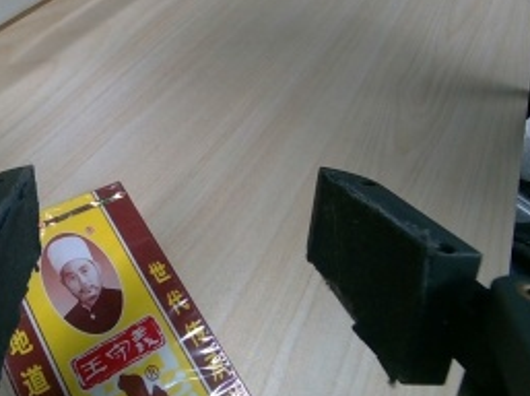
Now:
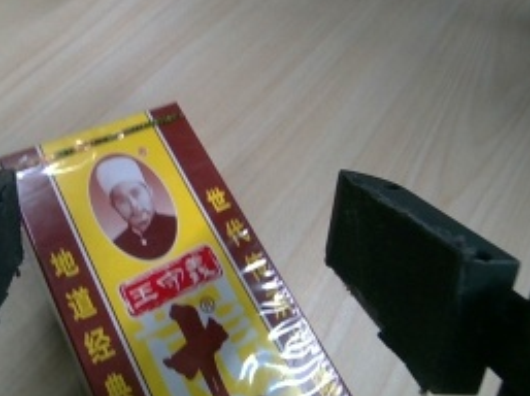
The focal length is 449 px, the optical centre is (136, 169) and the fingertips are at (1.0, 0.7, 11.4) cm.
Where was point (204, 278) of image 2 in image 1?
[149, 347]
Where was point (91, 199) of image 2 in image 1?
[43, 278]
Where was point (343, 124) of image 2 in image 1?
[271, 190]
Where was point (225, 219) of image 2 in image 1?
[166, 290]
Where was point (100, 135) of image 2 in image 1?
[50, 215]
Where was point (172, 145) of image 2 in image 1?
[116, 222]
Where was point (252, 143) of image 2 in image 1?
[190, 212]
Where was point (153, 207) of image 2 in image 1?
[101, 282]
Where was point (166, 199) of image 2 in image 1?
[112, 273]
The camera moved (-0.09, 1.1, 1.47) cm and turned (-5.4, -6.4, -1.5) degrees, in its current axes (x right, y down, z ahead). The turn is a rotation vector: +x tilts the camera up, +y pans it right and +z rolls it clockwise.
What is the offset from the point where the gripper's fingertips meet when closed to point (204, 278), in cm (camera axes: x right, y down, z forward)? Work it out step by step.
Match in image 1: (149, 347)
Lens distortion: small
With the camera's turn undone = (149, 347) rotated by (5.4, 6.4, 1.5) degrees = (194, 302)
Disparity in y = 302 - 278 = 24 px
Pixels from centre = 302 - 169 = 133 px
Depth = (focal length × move down - pixels from centre × move ahead) / disparity = (449 × 1.1 - 133 × 1.47) / 24 = (493.9 - 195.51) / 24 = 298.39 / 24 = 12.4 cm
Right of the camera = (x - centre x) × depth / focal length = (204 - 136) × 12.4 / 449 = 1.9 cm
Down from the camera = (y - centre y) × depth / focal length = (278 - 169) × 12.4 / 449 = 3.0 cm
Offset = (right, down, depth) - fingertips = (1.9, 3.0, 12.4) - (1.0, 0.7, 11.4) = (0.9, 2.3, 1.0) cm
Between the fingers? no
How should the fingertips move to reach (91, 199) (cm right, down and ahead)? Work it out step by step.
Match in image 1: (43, 278)
Lens distortion: small
With the camera's turn undone = (43, 278) rotated by (5.4, 6.4, 1.5) degrees = (93, 231)
Disparity in y = 231 - 199 = 32 px
Pixels from centre = 231 - 169 = 62 px
Depth = (focal length × move down - pixels from centre × move ahead) / disparity = (449 × 1.1 - 62 × 1.47) / 32 = (493.9 - 91.14) / 32 = 402.76 / 32 = 12.6 cm
Right of the camera = (x - centre x) × depth / focal length = (91 - 136) × 12.6 / 449 = -1.3 cm
Down from the camera = (y - centre y) × depth / focal length = (199 - 169) × 12.6 / 449 = 0.8 cm
Offset = (right, down, depth) - fingertips = (-1.3, 0.8, 12.6) - (1.0, 0.7, 11.4) = (-2.3, 0.1, 1.2) cm
Between the fingers? maybe
